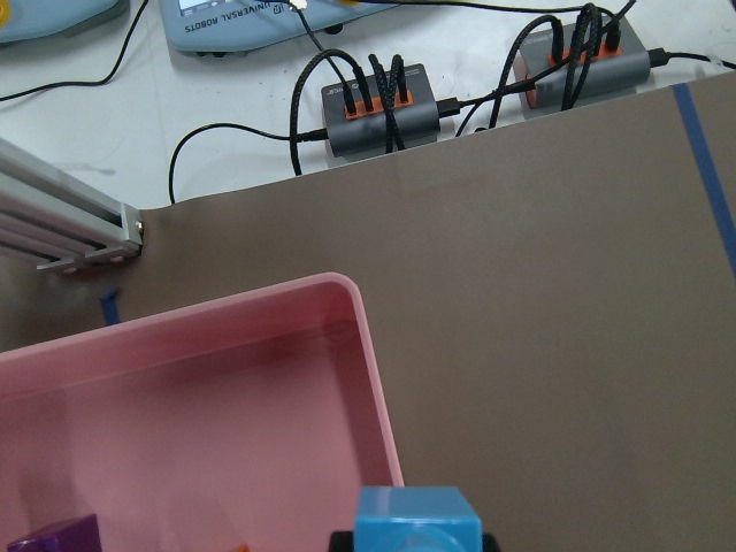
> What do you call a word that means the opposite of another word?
An antonym
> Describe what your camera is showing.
A pink bin sits on a brown surface with a blue block in front of the camera, while cables, grey hubs and light blue devices lie on a white surface behind.
> Check whether the point at (454, 27) lies at a greater depth than the point at (320, 205).
yes
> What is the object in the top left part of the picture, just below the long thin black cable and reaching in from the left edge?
It is a silver metal frame bar with grooves along it.
> At what distance from the camera does the point at (521, 514) appear?
0.313 m
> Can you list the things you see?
Pink bin, blue block, purple object, grey hubs, black cables, metal bar, light blue devices, blue tape
> Distance of the point at (129, 300) from camera < 0.7 m?
yes
> Work out which of the point at (253, 251) and the small blue block near (416, 516) is closer to the camera.
the small blue block near (416, 516)
